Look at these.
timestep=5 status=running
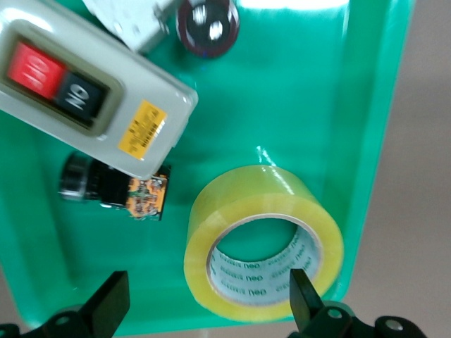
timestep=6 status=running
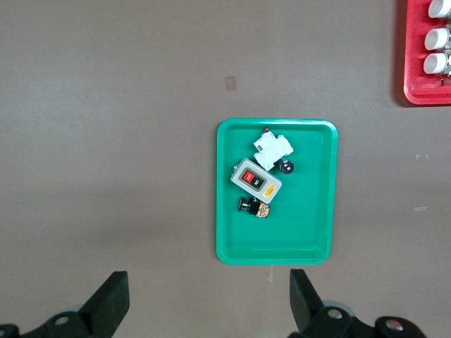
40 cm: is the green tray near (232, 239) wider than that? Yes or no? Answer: no
